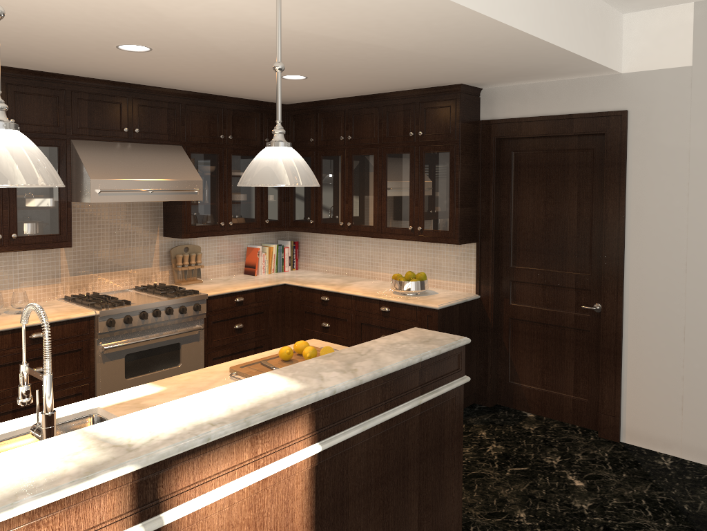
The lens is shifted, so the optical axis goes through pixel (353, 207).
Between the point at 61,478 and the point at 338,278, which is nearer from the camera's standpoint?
the point at 61,478

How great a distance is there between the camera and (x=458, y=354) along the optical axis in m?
2.85

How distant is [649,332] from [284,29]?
10.3 feet

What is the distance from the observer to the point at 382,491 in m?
2.45

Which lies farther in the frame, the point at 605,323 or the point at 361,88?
the point at 361,88

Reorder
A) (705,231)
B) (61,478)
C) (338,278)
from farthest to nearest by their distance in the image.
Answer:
(338,278) → (705,231) → (61,478)

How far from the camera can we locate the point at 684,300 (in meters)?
4.03

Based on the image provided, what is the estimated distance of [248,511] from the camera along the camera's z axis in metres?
1.93

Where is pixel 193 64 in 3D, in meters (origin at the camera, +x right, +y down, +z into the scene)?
(-1.05, -0.94, 4.00)

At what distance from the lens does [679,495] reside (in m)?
3.58

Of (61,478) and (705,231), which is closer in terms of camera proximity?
(61,478)

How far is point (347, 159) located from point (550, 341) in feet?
7.58

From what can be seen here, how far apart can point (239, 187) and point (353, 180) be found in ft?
3.47

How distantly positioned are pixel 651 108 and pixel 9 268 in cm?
467

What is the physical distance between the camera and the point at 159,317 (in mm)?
4637

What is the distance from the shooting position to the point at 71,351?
4.20 metres

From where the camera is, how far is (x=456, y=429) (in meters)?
2.86

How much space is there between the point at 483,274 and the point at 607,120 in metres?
1.53

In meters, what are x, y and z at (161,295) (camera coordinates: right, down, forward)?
(-1.54, 0.70, 4.90)

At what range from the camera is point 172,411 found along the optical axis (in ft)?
6.38

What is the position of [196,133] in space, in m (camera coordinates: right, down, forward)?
(-1.36, -0.64, 5.27)

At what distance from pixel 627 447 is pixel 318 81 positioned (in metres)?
3.43

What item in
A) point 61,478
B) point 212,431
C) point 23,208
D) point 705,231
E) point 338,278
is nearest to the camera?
point 61,478
